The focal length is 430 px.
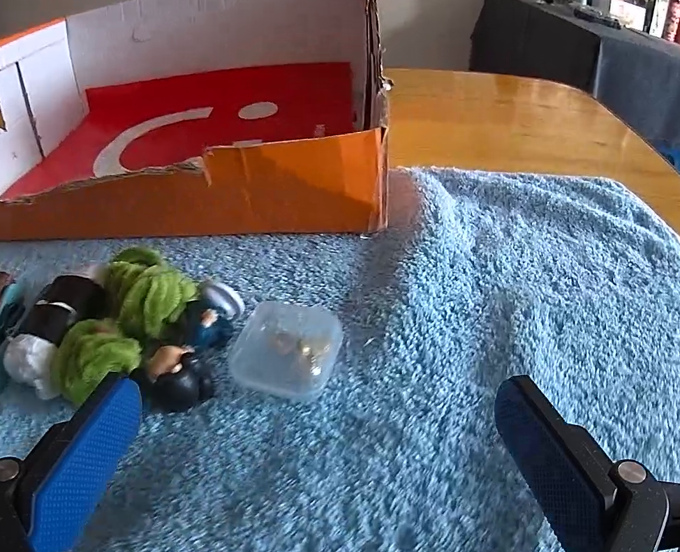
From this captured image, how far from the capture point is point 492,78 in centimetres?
42.8

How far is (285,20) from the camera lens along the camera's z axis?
0.309 metres

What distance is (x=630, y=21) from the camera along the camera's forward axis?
823 mm

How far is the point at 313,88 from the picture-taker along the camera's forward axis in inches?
13.44

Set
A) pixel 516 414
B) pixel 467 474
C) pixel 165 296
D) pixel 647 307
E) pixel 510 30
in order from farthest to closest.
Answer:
pixel 510 30
pixel 647 307
pixel 165 296
pixel 467 474
pixel 516 414

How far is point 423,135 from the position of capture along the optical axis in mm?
307

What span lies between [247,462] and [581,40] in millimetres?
832

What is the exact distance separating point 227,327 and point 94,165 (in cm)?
20.5

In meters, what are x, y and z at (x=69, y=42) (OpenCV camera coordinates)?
(-0.250, -0.216, 0.299)

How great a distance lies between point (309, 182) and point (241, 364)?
8.1 cm

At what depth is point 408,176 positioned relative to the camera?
0.237 meters

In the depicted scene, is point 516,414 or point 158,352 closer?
point 516,414

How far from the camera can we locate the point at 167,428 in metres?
0.131

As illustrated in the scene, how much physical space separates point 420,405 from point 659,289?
0.144m

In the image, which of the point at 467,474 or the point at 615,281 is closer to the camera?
the point at 467,474

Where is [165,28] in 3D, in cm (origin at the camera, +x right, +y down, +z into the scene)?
(-15.0, -21.5, 30.9)

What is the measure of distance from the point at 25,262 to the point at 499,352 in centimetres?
24.3

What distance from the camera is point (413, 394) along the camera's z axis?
0.464ft

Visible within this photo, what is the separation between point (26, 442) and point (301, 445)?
0.343 feet

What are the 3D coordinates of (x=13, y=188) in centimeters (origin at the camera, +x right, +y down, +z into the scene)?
(-24.3, -6.3, 25.0)

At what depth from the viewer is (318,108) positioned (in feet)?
1.064

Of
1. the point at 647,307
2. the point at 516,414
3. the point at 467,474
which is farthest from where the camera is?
the point at 647,307

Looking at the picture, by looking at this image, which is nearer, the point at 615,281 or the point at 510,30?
the point at 615,281
